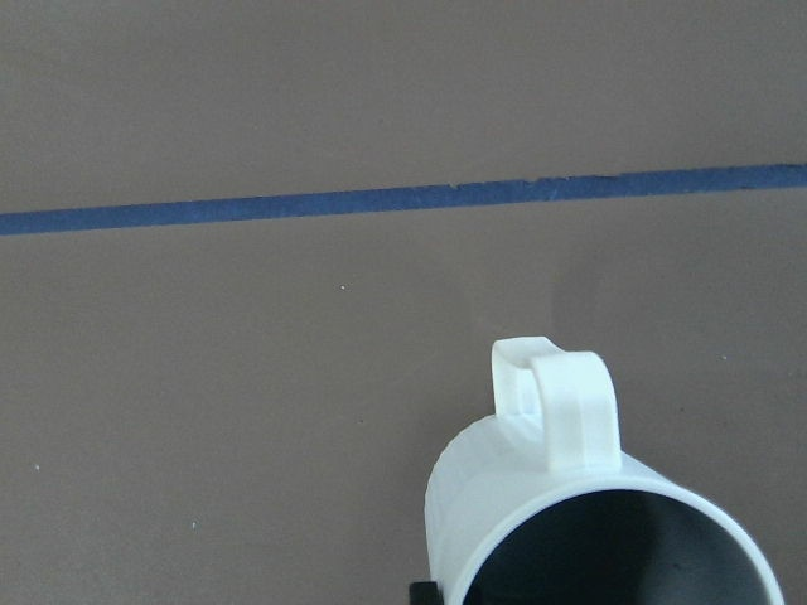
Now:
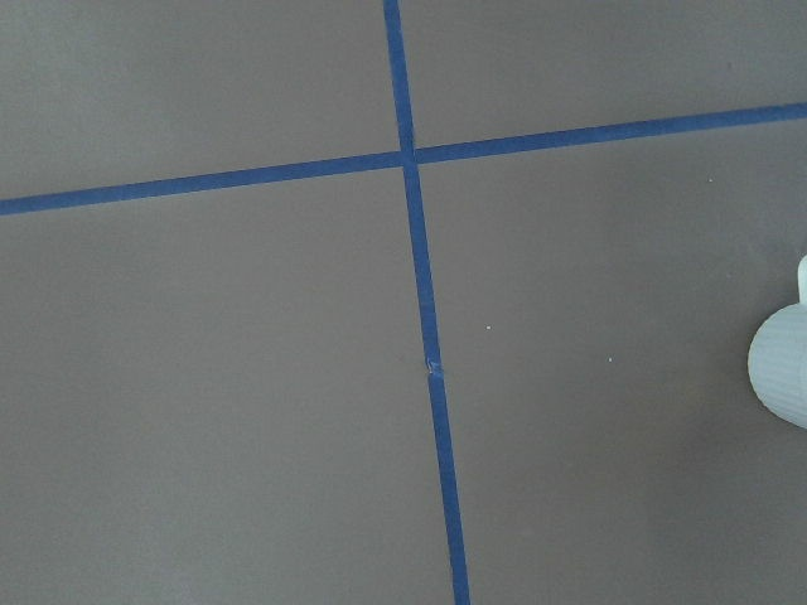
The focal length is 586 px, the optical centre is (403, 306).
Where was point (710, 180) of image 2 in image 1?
[344, 286]
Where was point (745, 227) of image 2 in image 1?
[390, 354]
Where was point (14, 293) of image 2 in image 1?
out of view
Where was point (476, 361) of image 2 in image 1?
[28, 506]
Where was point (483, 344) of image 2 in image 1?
[37, 485]
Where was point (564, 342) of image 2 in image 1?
[140, 491]
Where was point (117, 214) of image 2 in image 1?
out of view
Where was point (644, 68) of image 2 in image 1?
[262, 122]
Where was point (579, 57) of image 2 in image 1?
[173, 101]
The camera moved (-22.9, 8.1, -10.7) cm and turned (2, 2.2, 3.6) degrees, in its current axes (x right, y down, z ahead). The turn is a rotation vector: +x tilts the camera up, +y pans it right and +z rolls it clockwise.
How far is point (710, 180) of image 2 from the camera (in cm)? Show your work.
Same point in image 1: (344, 286)
Lens distortion: small
Corrected for the turn = (344, 286) rotated by (-2, -2.2, -3.6) degrees = (321, 311)
Parallax in x = 321 - 710 = -389 px
Pixels from centre = 321 - 403 = -82 px
Depth = (focal length · move right - pixels from centre · move ahead) / parallax = (586 · (-22.9) - (-82) · (-10.7)) / (-389) = (-13419.4 - 877.4) / (-389) = -14296.8 / (-389) = 36.8 cm
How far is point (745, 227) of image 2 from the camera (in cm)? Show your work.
Same point in image 1: (390, 354)
Lens distortion: small
Corrected for the turn = (390, 354) rotated by (-2, -2.2, -3.6) degrees = (371, 376)
Parallax in x = 371 - 745 = -374 px
Pixels from centre = 371 - 403 = -32 px
Depth = (focal length · move right - pixels from centre · move ahead) / parallax = (586 · (-22.9) - (-32) · (-10.7)) / (-374) = (-13419.4 - 342.4) / (-374) = -13761.8 / (-374) = 36.8 cm
